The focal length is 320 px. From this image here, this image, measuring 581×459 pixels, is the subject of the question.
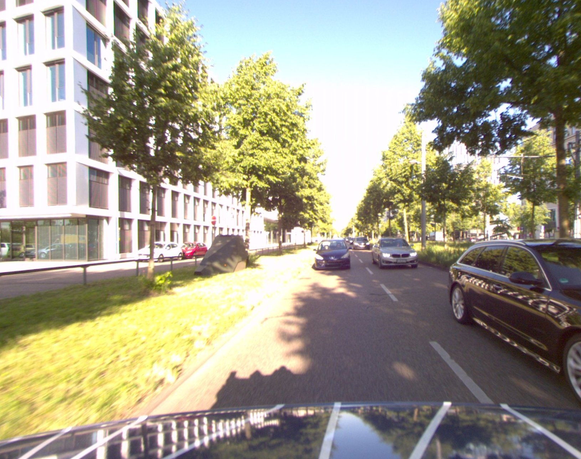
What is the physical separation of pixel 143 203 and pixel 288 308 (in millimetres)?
27278

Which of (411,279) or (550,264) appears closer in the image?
(550,264)

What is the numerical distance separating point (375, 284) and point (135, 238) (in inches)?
977

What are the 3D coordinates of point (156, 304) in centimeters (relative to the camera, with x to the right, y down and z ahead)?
(-304, 177, 812)

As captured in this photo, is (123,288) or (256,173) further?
(256,173)

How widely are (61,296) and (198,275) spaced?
13.9 ft

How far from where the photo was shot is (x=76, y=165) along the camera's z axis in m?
24.0

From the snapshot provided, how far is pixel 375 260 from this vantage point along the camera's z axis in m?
16.6

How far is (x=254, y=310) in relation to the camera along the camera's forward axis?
286 inches

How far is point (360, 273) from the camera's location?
14.3 metres

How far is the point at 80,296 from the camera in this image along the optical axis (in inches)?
368

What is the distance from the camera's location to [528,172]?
2545 centimetres

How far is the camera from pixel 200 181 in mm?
10513

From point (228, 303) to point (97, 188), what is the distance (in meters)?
22.5

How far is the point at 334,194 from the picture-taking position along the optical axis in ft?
157

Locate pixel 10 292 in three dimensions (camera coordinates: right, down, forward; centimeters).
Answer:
(-864, 202, 1163)

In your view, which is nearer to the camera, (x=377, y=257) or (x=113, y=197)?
(x=377, y=257)

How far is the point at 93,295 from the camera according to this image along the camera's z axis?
9.54 metres

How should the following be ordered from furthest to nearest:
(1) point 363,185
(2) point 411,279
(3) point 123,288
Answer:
(1) point 363,185 > (2) point 411,279 > (3) point 123,288

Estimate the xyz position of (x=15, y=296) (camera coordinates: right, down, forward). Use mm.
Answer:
(-7837, 1979, 10713)

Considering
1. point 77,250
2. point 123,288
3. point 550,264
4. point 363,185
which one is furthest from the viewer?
point 363,185

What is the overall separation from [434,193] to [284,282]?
407 inches

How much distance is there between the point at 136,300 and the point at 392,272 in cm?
972
